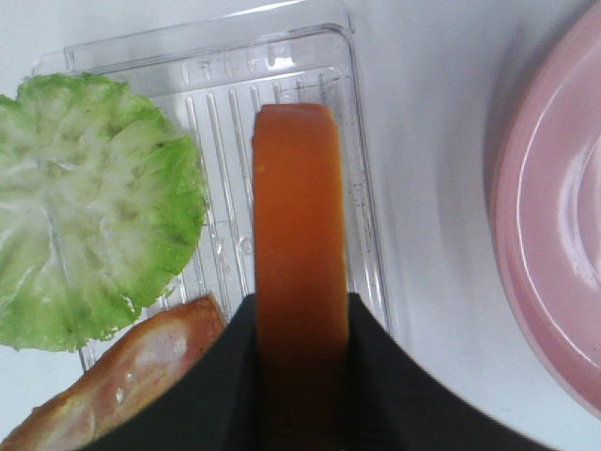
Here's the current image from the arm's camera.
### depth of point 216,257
0.239 m.

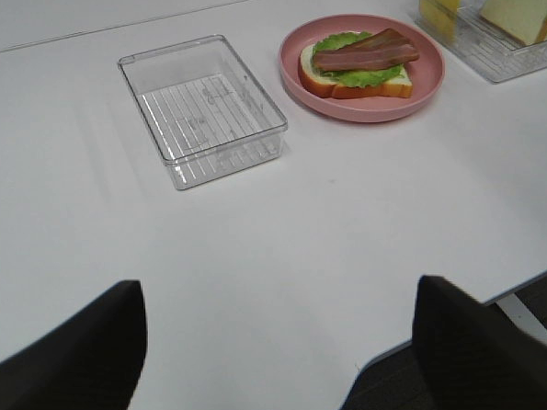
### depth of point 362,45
0.567 m.

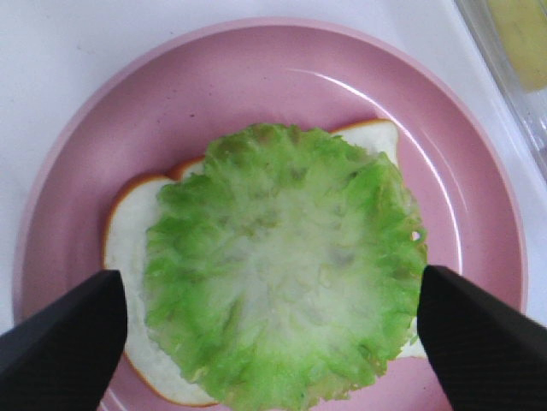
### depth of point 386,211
0.176 m.

